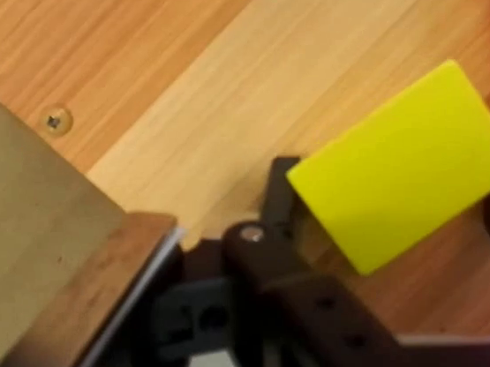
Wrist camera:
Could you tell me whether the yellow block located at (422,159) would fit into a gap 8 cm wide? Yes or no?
yes
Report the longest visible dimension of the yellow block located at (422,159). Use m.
approx. 0.046 m
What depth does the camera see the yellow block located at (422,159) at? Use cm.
approx. 14.8 cm
